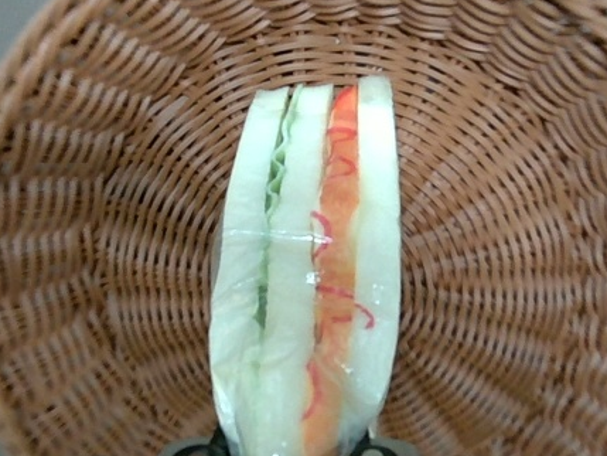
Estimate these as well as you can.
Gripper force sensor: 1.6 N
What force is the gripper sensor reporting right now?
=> 1.6 N
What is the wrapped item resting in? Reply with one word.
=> Basket
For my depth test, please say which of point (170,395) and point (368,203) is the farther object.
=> point (170,395)
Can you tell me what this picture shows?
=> A clear-wrapped sandwich with pale bread, a green layer and an orange filling with red strands sits in a brown woven basket, with the edge of a gripper at the bottom.
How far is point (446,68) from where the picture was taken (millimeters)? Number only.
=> 225
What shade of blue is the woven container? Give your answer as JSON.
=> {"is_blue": false, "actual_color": "brown"}
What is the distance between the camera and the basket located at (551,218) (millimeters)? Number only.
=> 229
